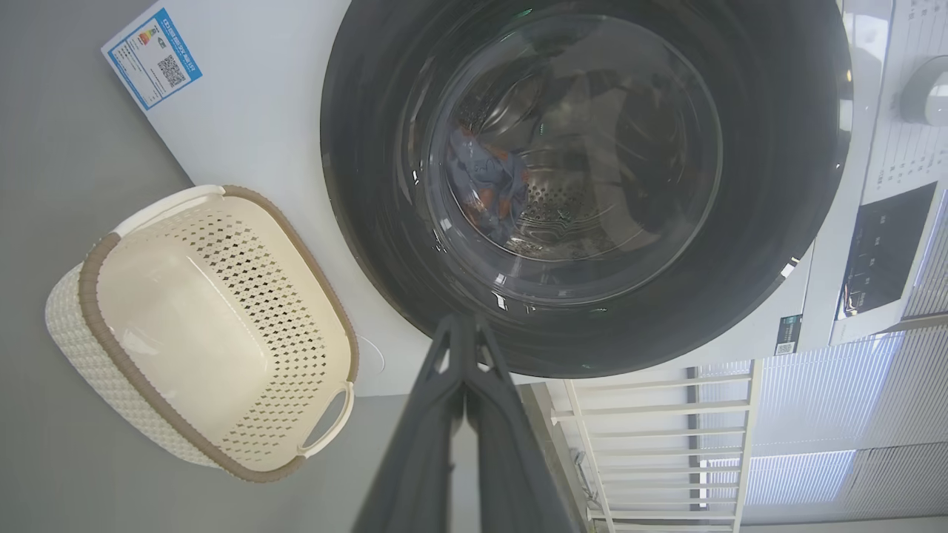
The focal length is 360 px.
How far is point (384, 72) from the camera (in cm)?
30.8
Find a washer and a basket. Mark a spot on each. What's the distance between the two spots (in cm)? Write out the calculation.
Washer: at (630, 271), depth ≈ 40.2 cm
Basket: at (198, 326), depth ≈ 44.2 cm
Difference across the image ≈ 52.2 cm
Depth difference = 44.2 − 40.2 = 4.0 cm
Straight-line distance = √(difference across the image² + depth difference²) = √(52.2² + 4.0²) = 52.4 cm
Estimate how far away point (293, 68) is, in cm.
34.7
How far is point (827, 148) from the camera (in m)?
0.27
